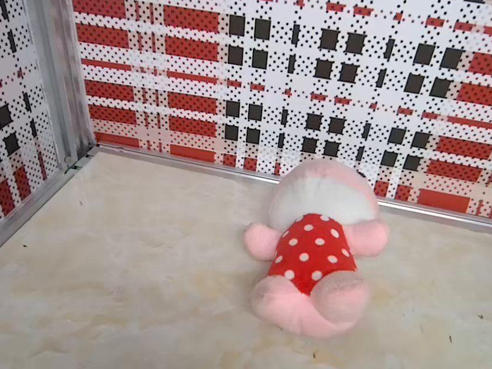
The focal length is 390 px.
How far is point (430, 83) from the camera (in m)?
0.47
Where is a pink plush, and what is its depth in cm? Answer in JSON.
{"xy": [324, 228], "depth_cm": 34.6}
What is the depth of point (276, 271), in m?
0.33
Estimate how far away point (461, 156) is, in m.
0.51
